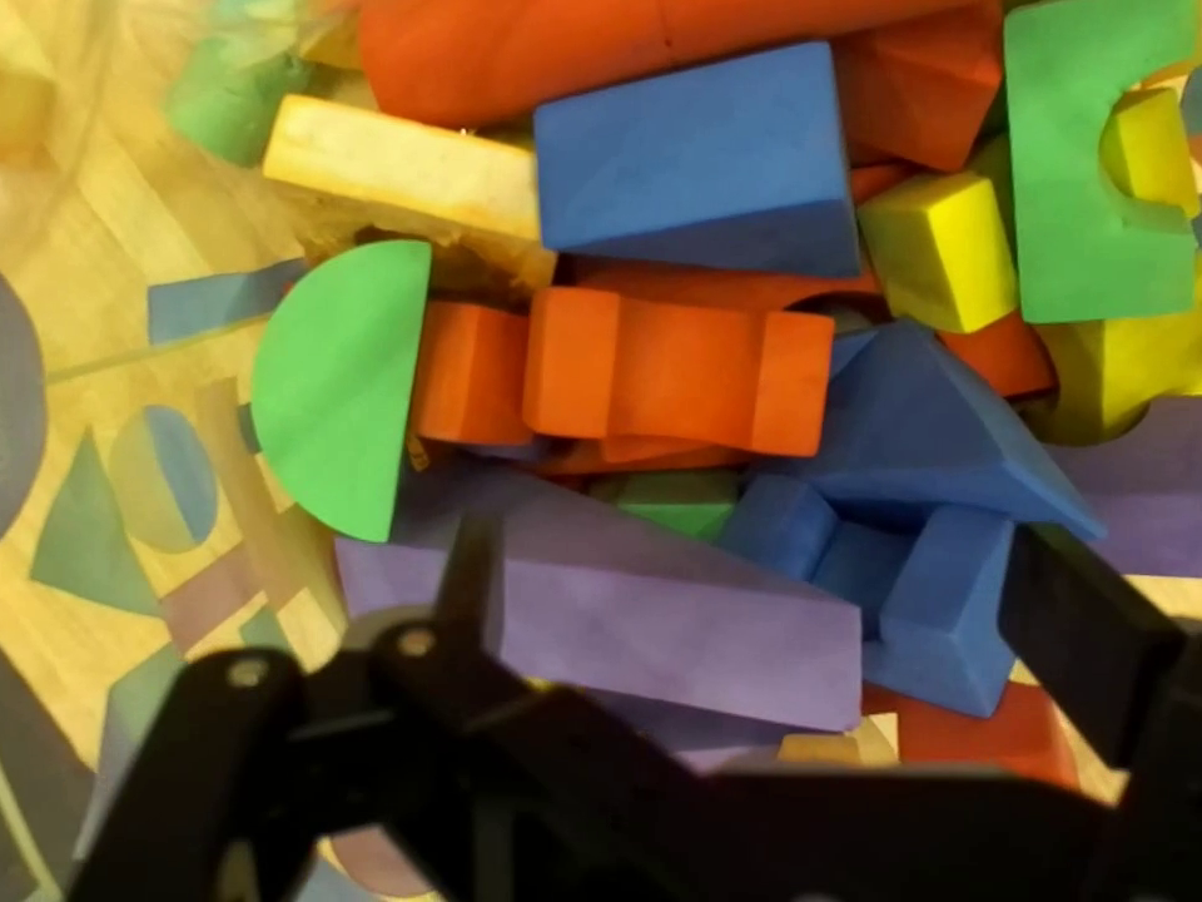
- gripper aperture needed for the orange notched block at [664, 371]?
- 3.5 centimeters.
- The orange notched block at [664, 371] length?
- 7.7 centimeters.
- Roughly how long would you say the blue block at [691, 158] is?
- 7.2 centimeters.
- How far is the orange notched block at [664, 371] from where the picture was taken?
- 24.4 centimeters.
- Which one is less deep in the scene, the blue block at [691, 158] or the purple block at [1158, 477]?
- The blue block.
- Tell me the width of the blue block at [691, 158] in the real world.
- 4.8 centimeters.
